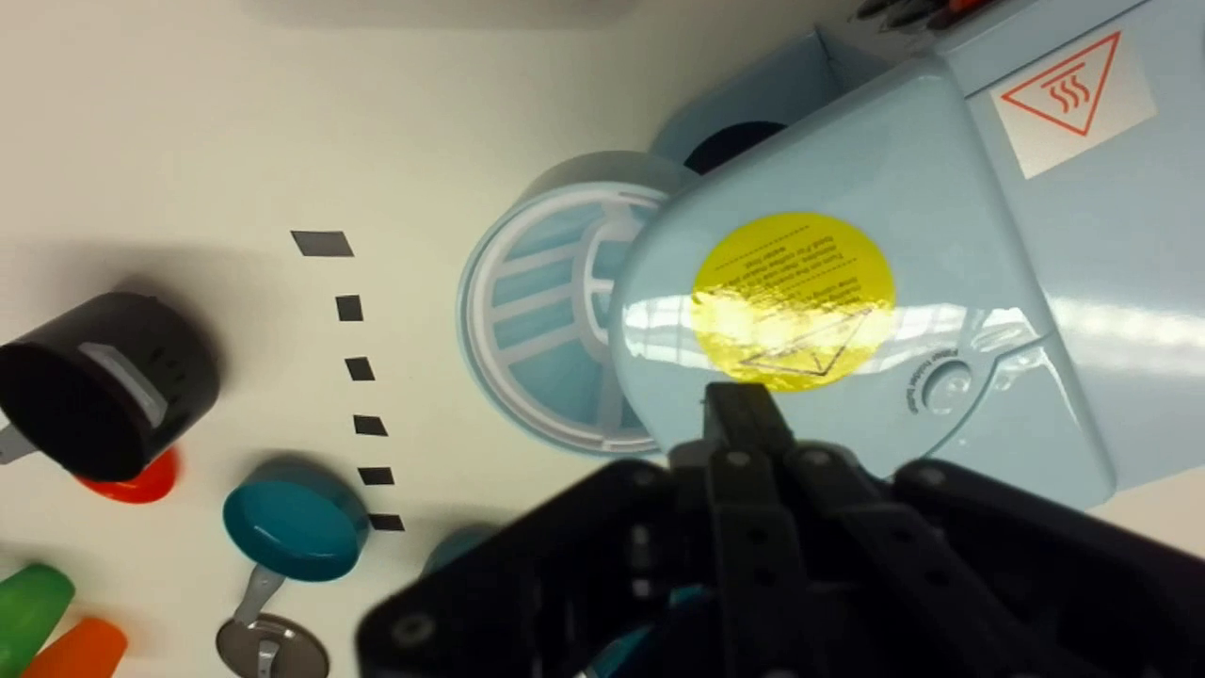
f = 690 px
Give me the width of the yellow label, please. 2.5 in, roughly.
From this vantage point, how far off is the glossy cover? About 8.4 in.
